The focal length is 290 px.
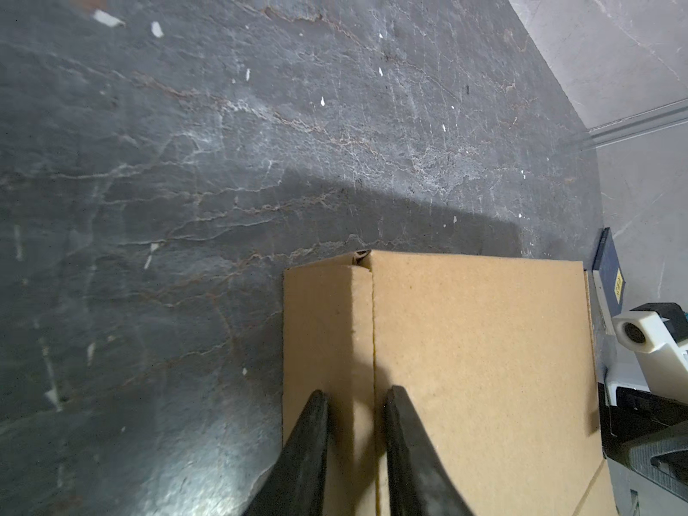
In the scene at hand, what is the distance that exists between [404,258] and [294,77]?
0.102 metres

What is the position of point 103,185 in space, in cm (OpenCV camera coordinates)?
(-7.7, -2.2, 9.5)

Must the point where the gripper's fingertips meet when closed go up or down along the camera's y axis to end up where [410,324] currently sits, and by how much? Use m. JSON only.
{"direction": "up", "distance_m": 0.025}

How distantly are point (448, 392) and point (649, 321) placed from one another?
0.881 feet

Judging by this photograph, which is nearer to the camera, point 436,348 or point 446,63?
point 436,348

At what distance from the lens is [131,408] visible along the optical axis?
0.097 m

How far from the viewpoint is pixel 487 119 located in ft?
0.901

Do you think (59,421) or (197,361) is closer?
(59,421)

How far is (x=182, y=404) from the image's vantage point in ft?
0.346

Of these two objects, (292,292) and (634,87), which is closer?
(292,292)

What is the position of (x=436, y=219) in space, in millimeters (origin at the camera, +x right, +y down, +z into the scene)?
(68, -27, 208)

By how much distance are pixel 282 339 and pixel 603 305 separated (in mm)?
637

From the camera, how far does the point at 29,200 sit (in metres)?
0.085

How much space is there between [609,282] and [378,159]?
2.063 ft

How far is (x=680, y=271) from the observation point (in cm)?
55.9

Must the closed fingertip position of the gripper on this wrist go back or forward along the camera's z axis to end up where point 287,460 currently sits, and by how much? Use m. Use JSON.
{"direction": "back", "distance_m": 0.025}

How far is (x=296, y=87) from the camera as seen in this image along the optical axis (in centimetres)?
14.1

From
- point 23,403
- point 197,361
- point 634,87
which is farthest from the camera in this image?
point 634,87

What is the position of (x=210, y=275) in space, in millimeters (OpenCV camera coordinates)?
(-51, 6, 113)

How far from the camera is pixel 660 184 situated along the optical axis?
23.00 inches

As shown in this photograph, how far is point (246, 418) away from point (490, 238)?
0.778ft

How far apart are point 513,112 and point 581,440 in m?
0.305

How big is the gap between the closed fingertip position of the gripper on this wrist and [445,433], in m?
0.042

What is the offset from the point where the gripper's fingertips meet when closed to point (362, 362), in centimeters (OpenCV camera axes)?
(0.2, -1.7, -0.7)

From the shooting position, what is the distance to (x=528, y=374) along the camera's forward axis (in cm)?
16.1

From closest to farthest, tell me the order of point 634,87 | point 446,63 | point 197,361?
point 197,361
point 446,63
point 634,87

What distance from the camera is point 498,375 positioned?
0.458 feet
